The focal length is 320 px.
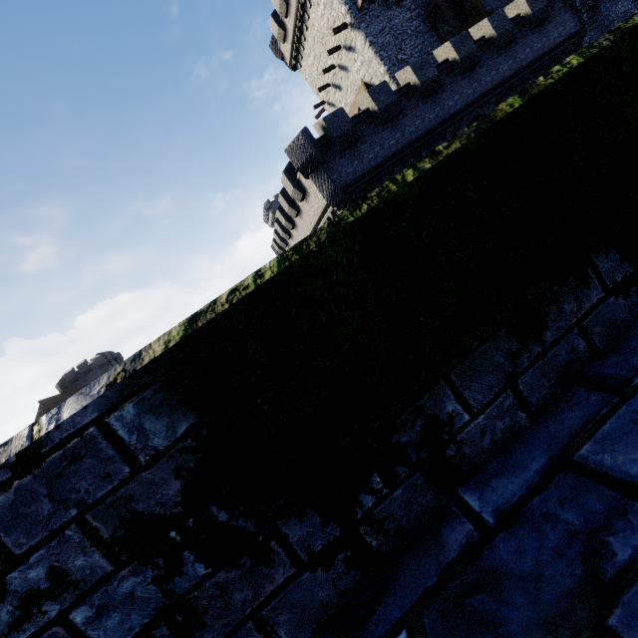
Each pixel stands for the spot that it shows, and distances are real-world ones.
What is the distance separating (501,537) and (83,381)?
207 ft

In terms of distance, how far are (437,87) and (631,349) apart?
71.9 ft

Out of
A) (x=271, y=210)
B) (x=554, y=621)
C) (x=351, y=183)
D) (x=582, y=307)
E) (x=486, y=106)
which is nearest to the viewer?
(x=554, y=621)

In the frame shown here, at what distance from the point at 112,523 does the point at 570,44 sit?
3115cm

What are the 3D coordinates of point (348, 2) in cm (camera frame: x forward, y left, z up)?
(2278, -210, 2260)

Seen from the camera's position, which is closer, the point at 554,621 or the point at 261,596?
the point at 554,621

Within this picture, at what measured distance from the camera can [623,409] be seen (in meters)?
0.97

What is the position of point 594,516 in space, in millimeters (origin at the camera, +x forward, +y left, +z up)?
(807, -697, -501)

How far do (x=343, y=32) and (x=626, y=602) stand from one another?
3260 centimetres

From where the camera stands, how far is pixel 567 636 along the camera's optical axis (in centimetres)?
65

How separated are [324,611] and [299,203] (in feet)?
74.0

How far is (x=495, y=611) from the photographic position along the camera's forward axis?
2.52ft

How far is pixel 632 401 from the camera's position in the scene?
0.98 m

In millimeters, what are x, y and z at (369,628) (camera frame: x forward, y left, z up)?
(914, -144, -886)

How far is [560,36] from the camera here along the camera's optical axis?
1991 centimetres

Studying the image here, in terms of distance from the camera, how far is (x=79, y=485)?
2.93 ft

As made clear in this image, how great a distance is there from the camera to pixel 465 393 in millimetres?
1122

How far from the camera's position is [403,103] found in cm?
1778

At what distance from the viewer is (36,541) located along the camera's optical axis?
0.87 meters

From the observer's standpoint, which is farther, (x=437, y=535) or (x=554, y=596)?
(x=437, y=535)

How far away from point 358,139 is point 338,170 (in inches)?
78.1

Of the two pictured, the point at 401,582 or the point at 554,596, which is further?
the point at 401,582

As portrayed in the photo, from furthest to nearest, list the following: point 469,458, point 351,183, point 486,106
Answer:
point 486,106 > point 351,183 > point 469,458
